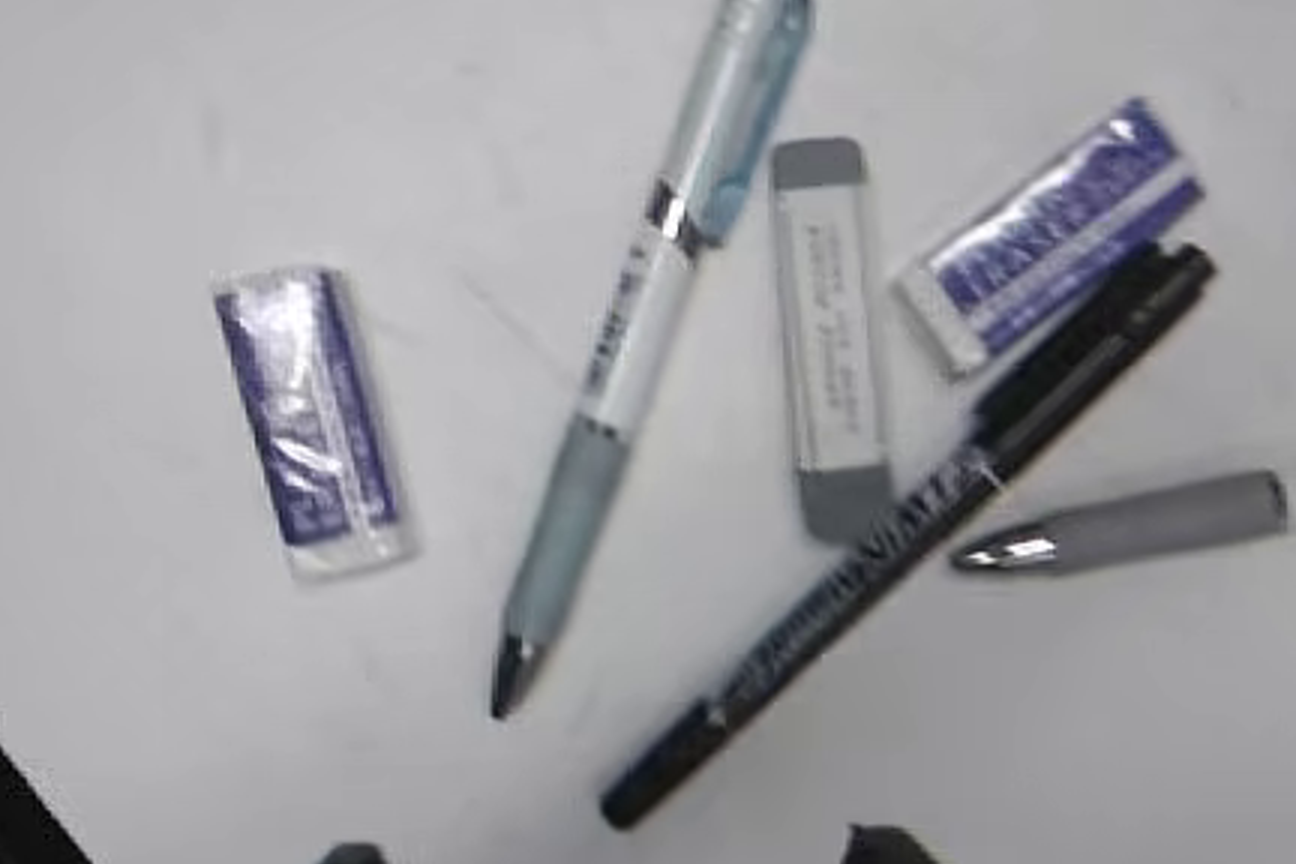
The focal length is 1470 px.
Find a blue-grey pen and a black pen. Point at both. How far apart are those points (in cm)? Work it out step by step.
Blue-grey pen: at (646, 316), depth ≈ 24.5 cm
Black pen: at (916, 535), depth ≈ 24.7 cm
Offset in the image plane ≈ 5.8 cm
Depth offset = 24.7 − 24.5 = 0.2 cm
Distance = √(offset in the image plane² + depth offset²) = √(5.8² + 0.2²) = 5.8 cm
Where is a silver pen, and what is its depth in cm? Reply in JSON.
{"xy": [1291, 502], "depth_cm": 24.9}
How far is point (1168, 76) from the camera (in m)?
0.238
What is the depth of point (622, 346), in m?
0.246
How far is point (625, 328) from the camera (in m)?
0.245
